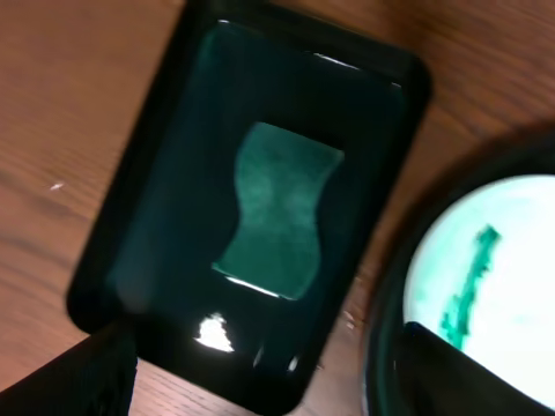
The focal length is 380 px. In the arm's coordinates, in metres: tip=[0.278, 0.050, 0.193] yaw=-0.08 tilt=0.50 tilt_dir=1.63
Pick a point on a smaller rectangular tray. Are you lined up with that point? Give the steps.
Smaller rectangular tray: pixel (160, 184)
Going straight down, the gripper lands at: (283, 263)
Gap right in the image ≈ -0.102 m
Gap up in the image ≈ 0.060 m
Image right, in the arm's axes = (cos(yaw), sin(yaw)) = (cos(-0.08), sin(-0.08)) = (0.997, -0.080)
Image up, in the arm's axes = (-sin(yaw), cos(yaw)) = (0.080, 0.997)
Move = gap right * image right + gap up * image up = -0.102 * (0.997, -0.080) + 0.060 * (0.080, 0.997) = (-0.097, 0.068) m
Goal = tip + move = (0.278, 0.050) + (-0.097, 0.068) = (0.181, 0.118) m
Length of the move = sqrt((-0.097)^2 + 0.068^2) = 0.118 m
Lined up (within 0.02 m)? 0.118 >= 0.02, so no
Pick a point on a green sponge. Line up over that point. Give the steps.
Green sponge: pixel (281, 213)
Going straight down, the gripper lands at: (283, 263)
Gap right in the image ≈ -0.002 m
Gap up in the image ≈ 0.037 m
Image right, in the arm's axes = (cos(yaw), sin(yaw)) = (cos(-0.08), sin(-0.08)) = (0.997, -0.080)
Image up, in the arm's axes = (-sin(yaw), cos(yaw)) = (0.080, 0.997)
Move = gap right * image right + gap up * image up = -0.002 * (0.997, -0.080) + 0.037 * (0.080, 0.997) = (0.001, 0.037) m
Goal = tip + move = (0.278, 0.050) + (0.001, 0.037) = (0.279, 0.087) m
Length of the move = sqrt(0.001^2 + 0.037^2) = 0.037 m
Lined up to begin with (within 0.02 m)? 0.037 >= 0.02, so no
